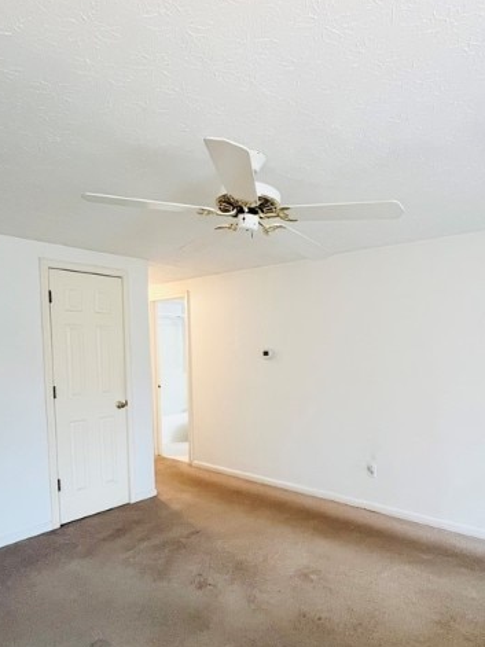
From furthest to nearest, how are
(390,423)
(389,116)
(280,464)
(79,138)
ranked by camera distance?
(280,464)
(390,423)
(79,138)
(389,116)

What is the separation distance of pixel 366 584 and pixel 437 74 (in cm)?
264

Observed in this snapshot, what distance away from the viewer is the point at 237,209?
81.7 inches

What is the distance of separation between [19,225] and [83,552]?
2378 mm

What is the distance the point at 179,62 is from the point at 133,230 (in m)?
1.95

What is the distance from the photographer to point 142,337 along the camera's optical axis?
171 inches

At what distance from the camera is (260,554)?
2959 millimetres

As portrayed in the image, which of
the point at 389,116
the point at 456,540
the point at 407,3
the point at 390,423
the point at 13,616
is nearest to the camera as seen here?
the point at 407,3

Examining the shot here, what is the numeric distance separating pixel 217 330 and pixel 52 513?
2459 millimetres

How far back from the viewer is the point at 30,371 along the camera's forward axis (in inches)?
144

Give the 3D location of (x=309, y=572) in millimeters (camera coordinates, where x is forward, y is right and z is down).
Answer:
(2676, 446, 1651)

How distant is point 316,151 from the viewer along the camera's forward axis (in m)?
2.02

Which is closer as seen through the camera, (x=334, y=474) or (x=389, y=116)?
(x=389, y=116)

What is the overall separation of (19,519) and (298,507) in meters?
2.29

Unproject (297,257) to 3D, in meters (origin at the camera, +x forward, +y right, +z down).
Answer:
(4.19, 0.54, -0.59)

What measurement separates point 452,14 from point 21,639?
3178mm

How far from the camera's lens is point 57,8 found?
4.37 ft

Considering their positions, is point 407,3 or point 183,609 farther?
point 183,609

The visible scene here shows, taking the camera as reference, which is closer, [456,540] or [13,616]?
[13,616]

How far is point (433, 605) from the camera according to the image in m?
2.23

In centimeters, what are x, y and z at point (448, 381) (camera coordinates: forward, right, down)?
(328, 164, 47)

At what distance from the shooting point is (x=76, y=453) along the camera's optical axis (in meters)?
3.86

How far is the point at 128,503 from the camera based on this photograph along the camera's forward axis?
4.14m
